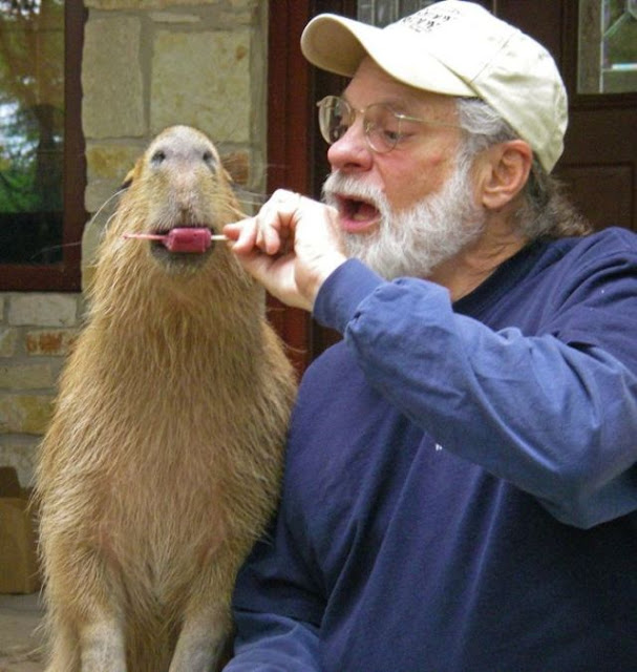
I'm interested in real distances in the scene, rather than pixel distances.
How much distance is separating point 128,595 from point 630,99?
3.45 metres

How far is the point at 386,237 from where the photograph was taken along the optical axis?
225cm

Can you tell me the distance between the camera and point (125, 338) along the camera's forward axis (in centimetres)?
240

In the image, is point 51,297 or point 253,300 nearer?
point 253,300

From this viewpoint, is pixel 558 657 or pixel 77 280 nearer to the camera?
pixel 558 657

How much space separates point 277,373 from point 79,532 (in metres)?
0.51

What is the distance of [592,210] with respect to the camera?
5281 millimetres

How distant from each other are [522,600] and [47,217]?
13.4 feet

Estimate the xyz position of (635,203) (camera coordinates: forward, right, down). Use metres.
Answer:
(5.25, 1.29, -0.54)

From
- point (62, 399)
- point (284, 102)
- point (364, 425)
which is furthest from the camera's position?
point (284, 102)

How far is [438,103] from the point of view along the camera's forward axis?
2225 mm

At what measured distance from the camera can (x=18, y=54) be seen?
5598mm

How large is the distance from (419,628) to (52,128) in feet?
13.1

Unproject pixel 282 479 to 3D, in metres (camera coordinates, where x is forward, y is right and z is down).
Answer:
(2.47, -0.07, 0.28)

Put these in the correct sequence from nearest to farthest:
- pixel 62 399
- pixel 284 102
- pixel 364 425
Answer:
pixel 364 425
pixel 62 399
pixel 284 102

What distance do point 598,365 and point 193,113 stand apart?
3.34 m

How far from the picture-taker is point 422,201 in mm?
2256

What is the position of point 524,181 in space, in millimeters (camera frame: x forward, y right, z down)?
(2283, 366, -275)

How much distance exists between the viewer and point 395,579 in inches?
81.3

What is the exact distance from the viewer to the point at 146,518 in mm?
2363

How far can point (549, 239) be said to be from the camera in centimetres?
229

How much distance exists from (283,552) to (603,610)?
2.18 feet

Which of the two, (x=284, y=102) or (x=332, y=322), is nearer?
(x=332, y=322)
